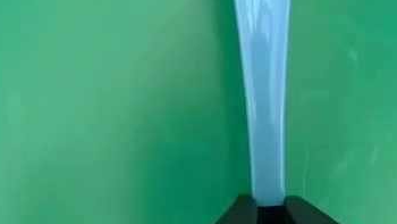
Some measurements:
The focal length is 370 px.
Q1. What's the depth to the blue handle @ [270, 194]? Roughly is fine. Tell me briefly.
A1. Roughly 0.11 meters.

